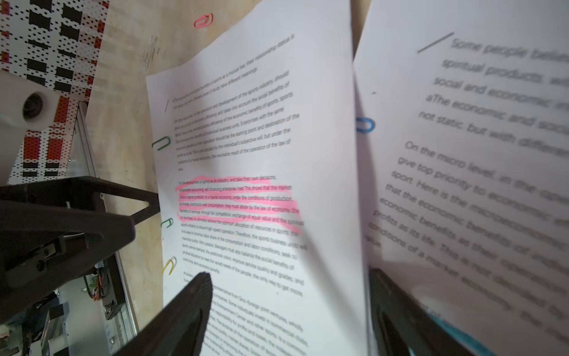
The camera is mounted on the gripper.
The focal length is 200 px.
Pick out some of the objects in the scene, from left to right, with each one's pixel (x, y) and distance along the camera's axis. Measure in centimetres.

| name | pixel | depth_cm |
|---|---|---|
| red paper clip | [204, 20] | 17.6 |
| white printed paper | [256, 176] | 14.2 |
| white printed paper | [463, 155] | 8.0 |

